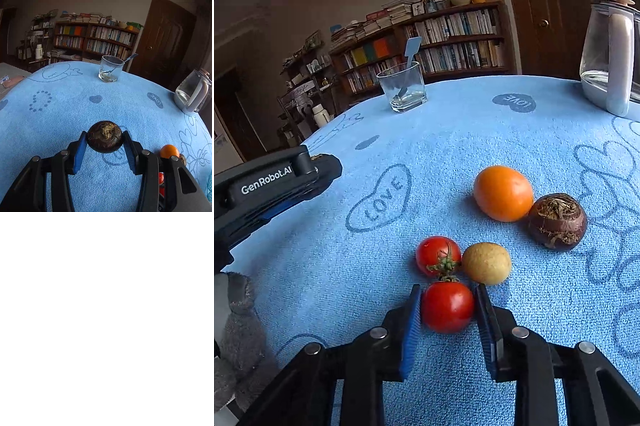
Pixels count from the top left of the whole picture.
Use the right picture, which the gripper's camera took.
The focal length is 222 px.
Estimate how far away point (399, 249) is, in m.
0.154
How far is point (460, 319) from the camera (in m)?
0.103
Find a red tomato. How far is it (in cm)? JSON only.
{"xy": [447, 307], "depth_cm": 10.2}
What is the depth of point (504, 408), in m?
0.083
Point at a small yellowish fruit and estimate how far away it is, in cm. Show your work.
Position in the image: (486, 263)
Edge pixels: (462, 264), (511, 264)
Size in the image = 511 - 462 = 49 px
Real size: about 2.7 cm
Depth = focal length * real size / size in the image = 222 * 2.7 / 49 = 12.2 cm
